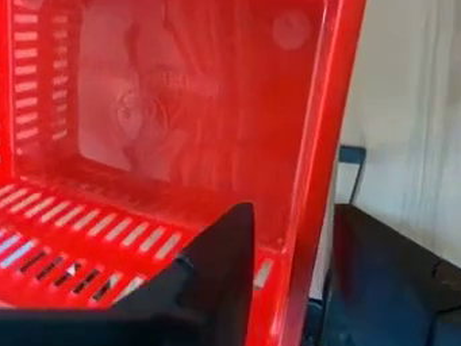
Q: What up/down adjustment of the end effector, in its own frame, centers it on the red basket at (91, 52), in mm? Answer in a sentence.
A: The gripper's vertical error to the red basket at (91, 52), expressed in its own frame, is 32mm up.
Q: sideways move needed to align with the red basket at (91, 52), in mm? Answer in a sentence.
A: I need to move sideways to line up with the red basket at (91, 52), and the move is 80mm left.
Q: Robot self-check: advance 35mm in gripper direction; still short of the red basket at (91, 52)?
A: yes
